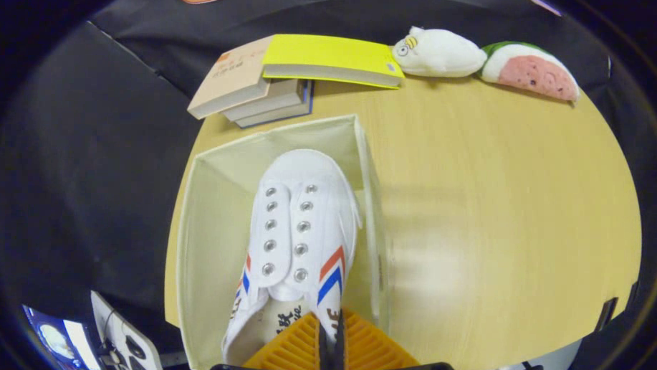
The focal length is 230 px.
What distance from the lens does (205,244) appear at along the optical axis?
218mm

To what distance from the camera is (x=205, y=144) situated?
1.668 ft

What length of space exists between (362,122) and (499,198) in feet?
0.910

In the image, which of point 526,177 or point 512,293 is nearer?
point 512,293

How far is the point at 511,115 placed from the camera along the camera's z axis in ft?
1.112

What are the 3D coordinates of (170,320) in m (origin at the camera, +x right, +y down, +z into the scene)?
(-0.324, 0.292, 0.299)

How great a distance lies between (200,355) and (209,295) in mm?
83

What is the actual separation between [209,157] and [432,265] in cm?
31.2

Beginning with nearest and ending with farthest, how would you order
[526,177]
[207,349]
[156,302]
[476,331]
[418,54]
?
[207,349]
[476,331]
[526,177]
[418,54]
[156,302]

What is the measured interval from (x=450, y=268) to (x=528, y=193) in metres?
0.197

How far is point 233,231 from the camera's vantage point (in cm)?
27.3

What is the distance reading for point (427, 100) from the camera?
40.0 cm

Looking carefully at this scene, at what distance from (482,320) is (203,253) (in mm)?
361

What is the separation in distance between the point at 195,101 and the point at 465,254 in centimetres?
55.5

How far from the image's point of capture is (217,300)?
0.677 ft

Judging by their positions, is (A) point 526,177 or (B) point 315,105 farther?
(B) point 315,105

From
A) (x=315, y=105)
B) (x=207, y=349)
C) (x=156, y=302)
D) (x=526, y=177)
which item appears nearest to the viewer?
(x=207, y=349)

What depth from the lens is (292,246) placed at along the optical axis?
130 millimetres

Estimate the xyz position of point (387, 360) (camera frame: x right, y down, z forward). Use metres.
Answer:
(0.026, 0.086, 0.069)

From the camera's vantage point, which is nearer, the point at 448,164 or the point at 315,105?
the point at 448,164

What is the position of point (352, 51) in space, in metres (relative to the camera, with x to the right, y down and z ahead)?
(0.046, -0.320, 0.400)

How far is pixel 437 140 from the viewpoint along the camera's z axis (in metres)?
0.352

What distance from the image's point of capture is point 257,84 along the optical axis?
34.4 cm
